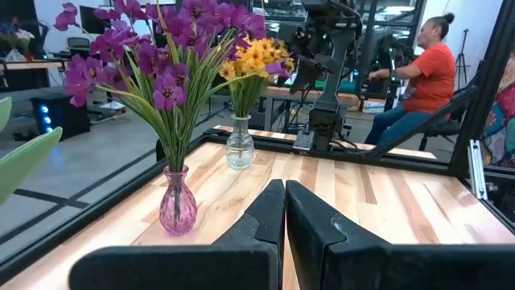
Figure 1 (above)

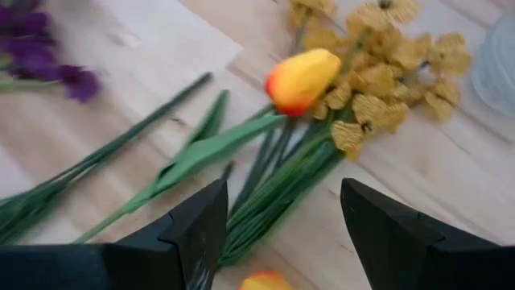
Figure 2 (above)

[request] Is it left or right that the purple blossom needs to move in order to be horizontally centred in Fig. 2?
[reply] Right
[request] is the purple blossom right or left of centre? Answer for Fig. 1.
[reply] Left
